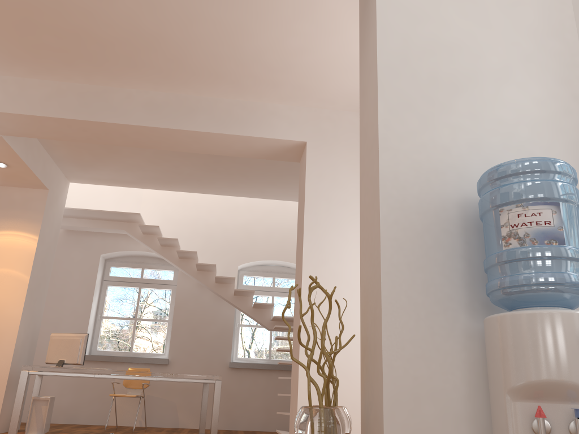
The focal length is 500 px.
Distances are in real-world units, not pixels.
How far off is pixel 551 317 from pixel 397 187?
0.85 meters

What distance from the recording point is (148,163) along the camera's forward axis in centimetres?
669

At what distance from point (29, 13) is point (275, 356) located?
784 centimetres

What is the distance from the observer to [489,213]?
2.00 m

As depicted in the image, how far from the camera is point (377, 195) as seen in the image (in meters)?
2.30

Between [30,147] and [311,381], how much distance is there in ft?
17.3

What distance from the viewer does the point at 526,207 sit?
6.15 feet

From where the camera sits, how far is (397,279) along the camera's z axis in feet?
7.03

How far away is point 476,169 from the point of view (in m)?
2.37

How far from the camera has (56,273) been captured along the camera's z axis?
26.8ft

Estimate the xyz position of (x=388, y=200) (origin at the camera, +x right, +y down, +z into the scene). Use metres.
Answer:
(0.44, -0.08, 2.26)

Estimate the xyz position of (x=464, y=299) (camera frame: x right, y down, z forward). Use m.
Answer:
(0.75, 0.35, 2.15)

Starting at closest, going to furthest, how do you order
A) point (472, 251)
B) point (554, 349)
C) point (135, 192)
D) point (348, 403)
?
point (554, 349), point (472, 251), point (348, 403), point (135, 192)

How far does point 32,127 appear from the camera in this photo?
503 cm

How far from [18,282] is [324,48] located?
4726mm

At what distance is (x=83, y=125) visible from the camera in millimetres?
4954

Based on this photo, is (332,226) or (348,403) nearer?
(348,403)

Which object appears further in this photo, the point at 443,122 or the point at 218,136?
the point at 218,136

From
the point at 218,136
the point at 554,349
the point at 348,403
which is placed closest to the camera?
the point at 554,349

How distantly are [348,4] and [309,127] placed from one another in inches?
59.6

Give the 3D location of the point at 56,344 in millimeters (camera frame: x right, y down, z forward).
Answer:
(-2858, 1573, 6158)

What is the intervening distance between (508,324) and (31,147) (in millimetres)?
5863

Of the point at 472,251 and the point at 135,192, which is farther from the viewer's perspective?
the point at 135,192
